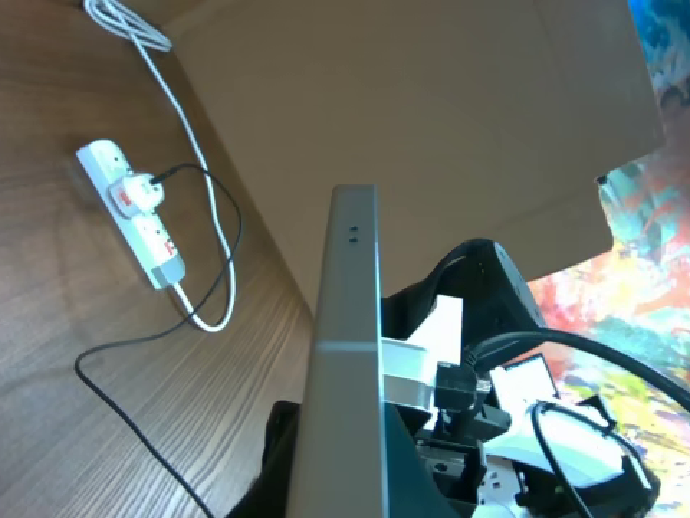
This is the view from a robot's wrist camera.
Q: Pick the nearer of the surface at (0,117) and the surface at (664,325).
A: Going with the surface at (0,117).
Q: Which is closest to the camera between the surface at (180,91) and the surface at (664,202)?
A: The surface at (180,91), by the look of it.
Q: The surface at (417,61) — depth, in cm?
A: I'd estimate 86.9 cm.
Q: The surface at (358,171) or the surface at (97,128), which one's closer?
A: It's the surface at (97,128).
Q: What distance is there between the surface at (97,128) and the surface at (180,91), in cm?
A: Best guess: 29.2 cm.
